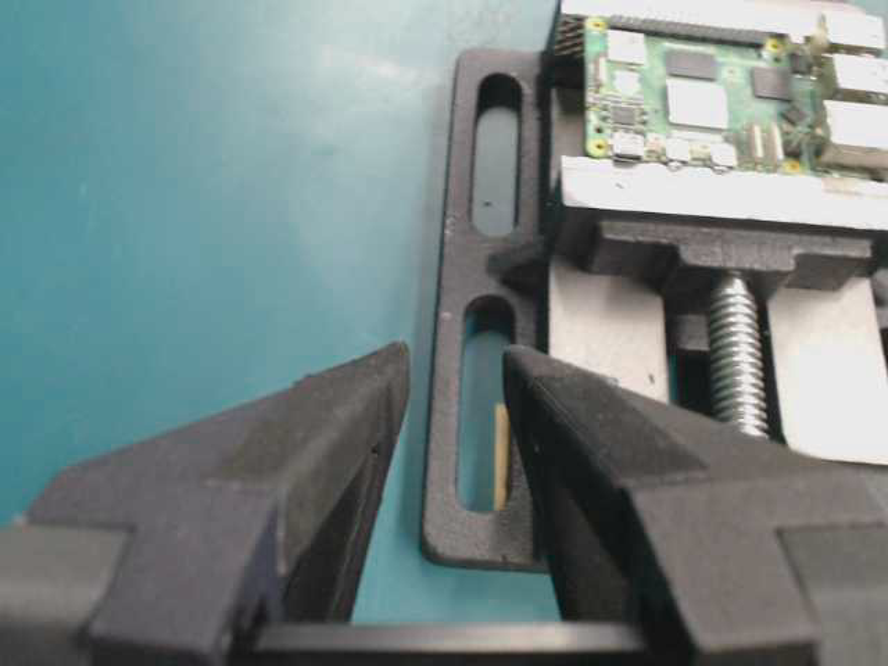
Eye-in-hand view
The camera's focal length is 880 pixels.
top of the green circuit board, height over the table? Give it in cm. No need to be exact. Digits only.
6
